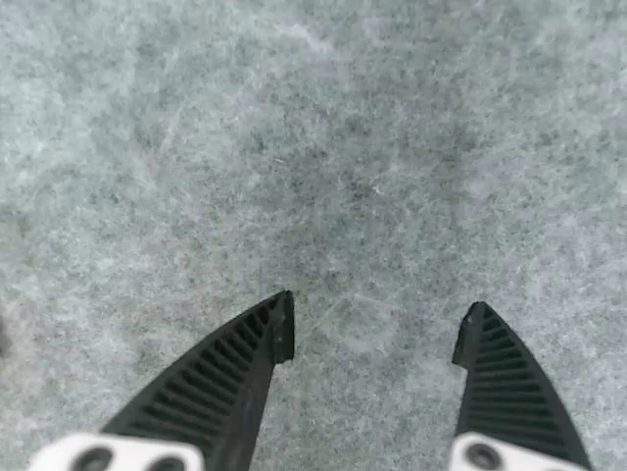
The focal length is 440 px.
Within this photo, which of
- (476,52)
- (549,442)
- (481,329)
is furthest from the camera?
(476,52)

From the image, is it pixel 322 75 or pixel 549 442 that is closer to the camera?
pixel 549 442

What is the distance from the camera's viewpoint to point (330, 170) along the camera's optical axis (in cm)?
13.8

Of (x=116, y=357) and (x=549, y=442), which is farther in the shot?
(x=116, y=357)

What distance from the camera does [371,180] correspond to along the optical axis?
0.455 ft

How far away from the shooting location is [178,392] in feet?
0.291

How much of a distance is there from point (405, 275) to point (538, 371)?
0.054 metres

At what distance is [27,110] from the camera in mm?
136

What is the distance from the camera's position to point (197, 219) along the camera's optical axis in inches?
5.50

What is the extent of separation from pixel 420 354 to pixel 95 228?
0.368ft

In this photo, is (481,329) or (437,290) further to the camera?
(437,290)

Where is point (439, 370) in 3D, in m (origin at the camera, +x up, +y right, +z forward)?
(-0.044, 0.038, 0.146)

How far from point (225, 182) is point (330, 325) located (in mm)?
57

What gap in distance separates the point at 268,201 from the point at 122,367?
0.238 ft

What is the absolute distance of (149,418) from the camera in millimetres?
82

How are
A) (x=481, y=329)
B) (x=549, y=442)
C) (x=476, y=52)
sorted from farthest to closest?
(x=476, y=52) → (x=481, y=329) → (x=549, y=442)

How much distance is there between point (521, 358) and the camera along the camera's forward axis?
9.9 cm

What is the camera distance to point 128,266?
14.1 cm

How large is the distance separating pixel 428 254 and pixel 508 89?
5.6cm

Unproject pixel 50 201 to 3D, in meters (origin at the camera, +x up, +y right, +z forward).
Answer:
(0.011, -0.086, 0.139)

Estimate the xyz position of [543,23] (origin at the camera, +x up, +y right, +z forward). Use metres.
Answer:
(0.064, 0.067, 0.134)

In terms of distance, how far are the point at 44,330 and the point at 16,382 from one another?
0.021 meters

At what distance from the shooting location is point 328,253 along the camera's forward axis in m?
0.141
